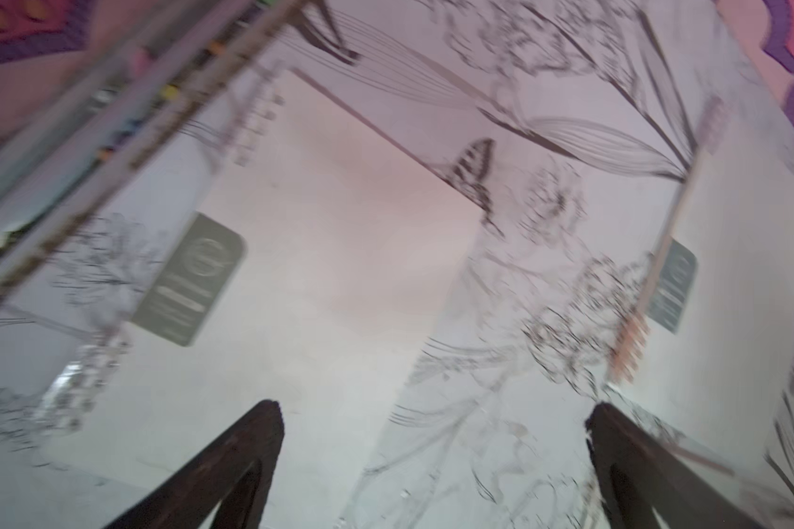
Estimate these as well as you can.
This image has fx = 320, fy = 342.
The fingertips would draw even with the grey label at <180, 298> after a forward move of 3 inches.
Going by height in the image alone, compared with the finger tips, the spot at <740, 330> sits higher.
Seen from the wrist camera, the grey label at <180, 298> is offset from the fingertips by 5 inches to the left.
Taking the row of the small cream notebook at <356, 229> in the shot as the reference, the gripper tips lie below it.
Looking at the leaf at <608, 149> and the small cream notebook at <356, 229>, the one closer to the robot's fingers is the small cream notebook.
